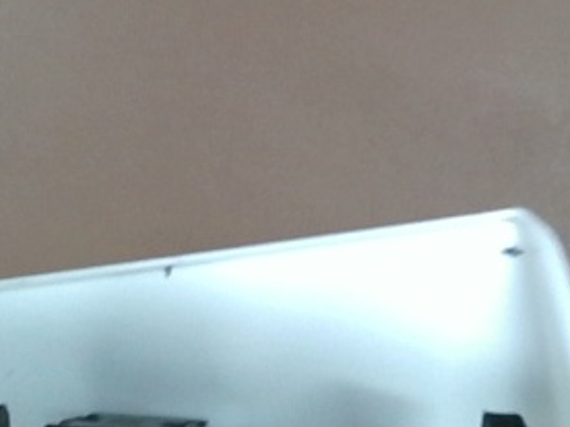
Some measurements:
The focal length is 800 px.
Input: Quick one: depth of the point @ (362, 339)? Use a full sentence.
Output: Along the camera's viewing axis, the point @ (362, 339) is 8.3 inches out.
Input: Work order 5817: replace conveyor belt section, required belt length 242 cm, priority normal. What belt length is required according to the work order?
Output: 242 cm
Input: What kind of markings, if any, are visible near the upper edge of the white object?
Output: Small dark marks
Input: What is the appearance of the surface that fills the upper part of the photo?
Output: A plain brown surface
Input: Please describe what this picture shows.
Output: The picture shows a blurry view of a glossy white object with a rounded corner against a plain brown surface, with dark parts partly visible along the bottom edge.
Input: Which one is more distant from the lens: the spot at pixel (403, 337) or the spot at pixel (77, 252)? Use a full sentence.
Output: Comparing the spot at pixel (403, 337) with the spot at pixel (77, 252), the object at greater depth is the spot at pixel (77, 252).
